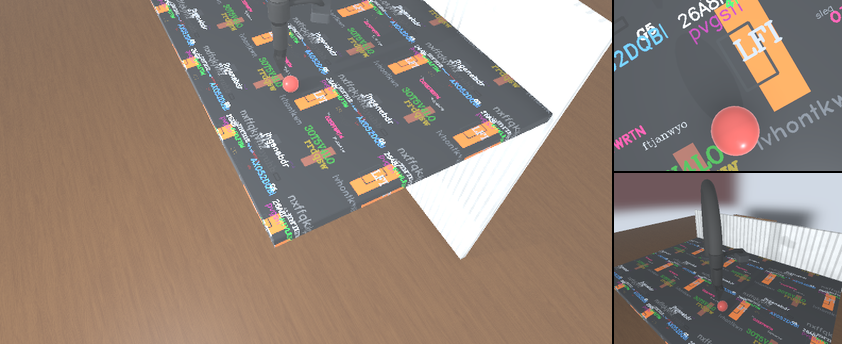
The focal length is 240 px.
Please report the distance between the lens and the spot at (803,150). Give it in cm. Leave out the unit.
22.4
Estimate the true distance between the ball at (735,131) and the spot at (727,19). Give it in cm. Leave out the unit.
9.5
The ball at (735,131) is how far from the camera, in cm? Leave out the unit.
18.1
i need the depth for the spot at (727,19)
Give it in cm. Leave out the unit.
20.4
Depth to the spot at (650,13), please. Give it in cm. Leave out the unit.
20.3
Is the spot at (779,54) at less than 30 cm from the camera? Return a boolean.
True
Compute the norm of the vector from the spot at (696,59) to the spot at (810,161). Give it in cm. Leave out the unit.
13.8
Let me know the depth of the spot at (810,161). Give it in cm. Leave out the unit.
22.6
